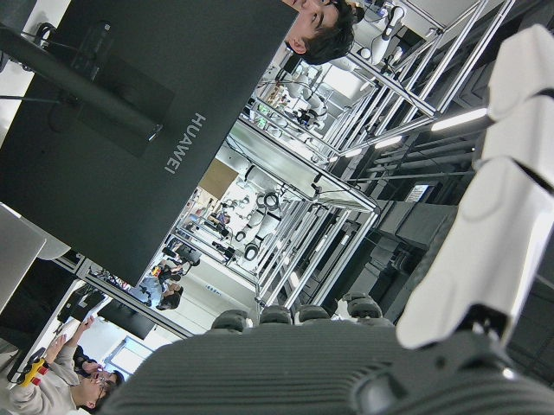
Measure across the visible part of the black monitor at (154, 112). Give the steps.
Physical span ~ 31.3 cm
Edge pixels: (50, 51), (216, 149)
Span in pixels = sqrt((216 - 50)**2 + (149 - 51)**2) = 193 px
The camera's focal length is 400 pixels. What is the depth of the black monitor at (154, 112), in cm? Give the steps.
Distance from the camera = focal length * physical span / span in pixels = 400 * 31.3 / 193 = 64.9 cm
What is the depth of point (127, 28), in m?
0.630
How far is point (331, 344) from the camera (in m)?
0.135
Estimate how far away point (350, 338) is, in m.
0.136
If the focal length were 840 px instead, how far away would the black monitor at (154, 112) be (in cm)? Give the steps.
Distance from the camera = focal length * physical span / span in pixels = 840 * 31.3 / 193 = 136.2 cm
